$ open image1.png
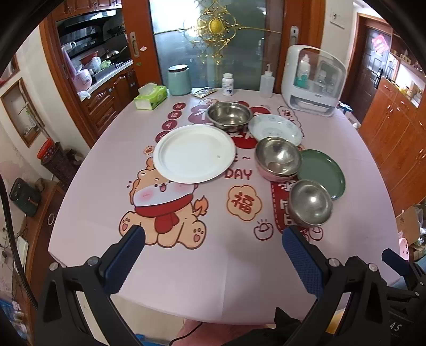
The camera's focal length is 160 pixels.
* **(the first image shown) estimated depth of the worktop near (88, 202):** 37.8 centimeters
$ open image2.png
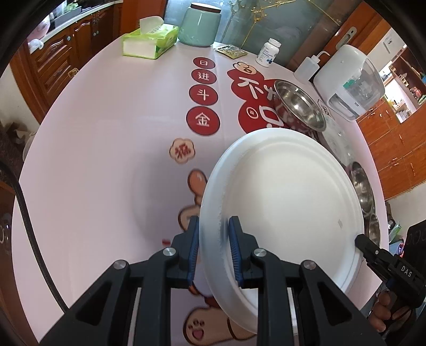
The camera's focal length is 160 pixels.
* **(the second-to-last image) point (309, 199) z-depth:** 32.3 centimeters
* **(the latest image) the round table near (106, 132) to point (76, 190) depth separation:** 3.9 centimeters
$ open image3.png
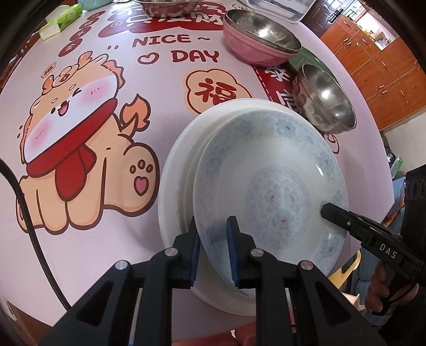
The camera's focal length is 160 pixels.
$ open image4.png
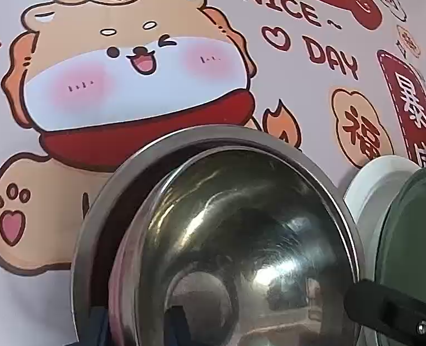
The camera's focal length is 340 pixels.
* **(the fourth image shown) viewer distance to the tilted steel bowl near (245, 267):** 15.2 centimeters
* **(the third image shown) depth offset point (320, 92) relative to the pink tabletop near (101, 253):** 6.4 centimeters
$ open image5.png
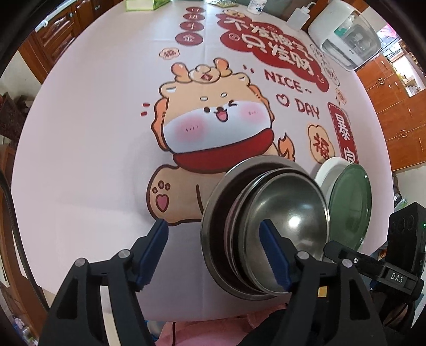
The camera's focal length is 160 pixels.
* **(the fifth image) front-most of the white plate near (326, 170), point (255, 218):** point (255, 218)
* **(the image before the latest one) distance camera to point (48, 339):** 14.5 centimeters
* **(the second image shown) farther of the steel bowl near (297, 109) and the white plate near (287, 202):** the steel bowl
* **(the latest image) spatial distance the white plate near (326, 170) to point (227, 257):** 21.3 centimeters
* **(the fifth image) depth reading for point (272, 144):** 22.4 centimeters
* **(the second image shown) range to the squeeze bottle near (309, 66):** 40.0 centimeters
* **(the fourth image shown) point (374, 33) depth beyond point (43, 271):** 22.2 centimeters
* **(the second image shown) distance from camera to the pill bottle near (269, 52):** 36.5 centimeters
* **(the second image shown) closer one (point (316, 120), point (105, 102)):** point (105, 102)
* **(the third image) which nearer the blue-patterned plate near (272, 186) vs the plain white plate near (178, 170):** the plain white plate
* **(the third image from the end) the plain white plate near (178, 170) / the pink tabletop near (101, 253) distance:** 10.5 centimeters
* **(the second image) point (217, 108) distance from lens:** 27.1 centimeters
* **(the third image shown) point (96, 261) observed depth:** 10.9 centimeters
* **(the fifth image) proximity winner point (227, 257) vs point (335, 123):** point (227, 257)
